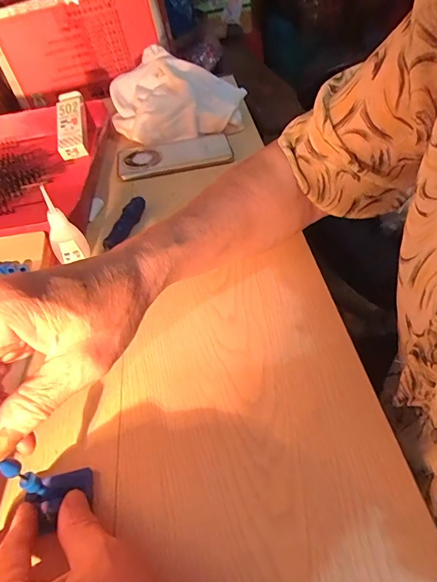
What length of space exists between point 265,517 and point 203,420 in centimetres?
7.9

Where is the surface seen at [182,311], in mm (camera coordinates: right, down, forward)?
(-33, 19, 372)

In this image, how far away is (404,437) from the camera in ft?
1.013

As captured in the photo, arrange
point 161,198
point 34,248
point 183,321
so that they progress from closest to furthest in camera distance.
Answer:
1. point 183,321
2. point 34,248
3. point 161,198

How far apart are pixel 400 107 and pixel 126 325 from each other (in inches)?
9.37

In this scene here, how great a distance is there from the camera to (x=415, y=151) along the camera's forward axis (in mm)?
285

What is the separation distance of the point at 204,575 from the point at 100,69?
0.927m

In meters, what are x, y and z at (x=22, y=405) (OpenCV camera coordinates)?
(-0.099, 0.058, 0.202)

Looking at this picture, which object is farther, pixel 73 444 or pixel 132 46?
pixel 132 46

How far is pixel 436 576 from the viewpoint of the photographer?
0.221 m

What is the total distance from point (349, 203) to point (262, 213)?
0.089 m

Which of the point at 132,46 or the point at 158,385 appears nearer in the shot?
the point at 158,385

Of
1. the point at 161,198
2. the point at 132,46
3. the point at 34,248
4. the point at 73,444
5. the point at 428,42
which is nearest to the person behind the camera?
the point at 428,42

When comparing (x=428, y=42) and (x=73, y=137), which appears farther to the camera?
(x=73, y=137)

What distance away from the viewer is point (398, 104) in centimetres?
27.7

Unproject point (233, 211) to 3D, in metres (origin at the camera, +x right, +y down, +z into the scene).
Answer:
(0.011, -0.061, 0.303)

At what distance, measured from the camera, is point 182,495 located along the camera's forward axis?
10.33 inches

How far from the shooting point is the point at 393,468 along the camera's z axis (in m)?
0.264

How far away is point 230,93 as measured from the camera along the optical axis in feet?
2.064

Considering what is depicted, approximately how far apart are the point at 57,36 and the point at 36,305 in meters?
0.801

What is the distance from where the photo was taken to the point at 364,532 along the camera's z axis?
0.237 metres

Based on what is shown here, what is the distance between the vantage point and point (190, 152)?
604mm

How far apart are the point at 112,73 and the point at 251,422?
862mm
